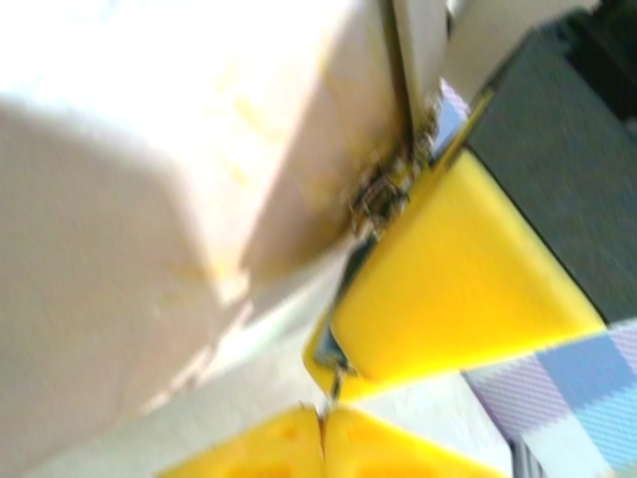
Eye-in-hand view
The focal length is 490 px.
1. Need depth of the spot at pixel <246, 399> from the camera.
It's 0.25 meters away.
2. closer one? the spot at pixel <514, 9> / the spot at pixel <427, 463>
The spot at pixel <427, 463> is nearer.
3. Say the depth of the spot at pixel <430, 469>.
It's about 0.07 meters away.
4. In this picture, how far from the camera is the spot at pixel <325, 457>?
Around 0.07 meters.
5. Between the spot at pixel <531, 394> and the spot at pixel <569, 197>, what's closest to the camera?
The spot at pixel <569, 197> sits closer.
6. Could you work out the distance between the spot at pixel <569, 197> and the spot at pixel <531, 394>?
Straight line: 0.63 meters.
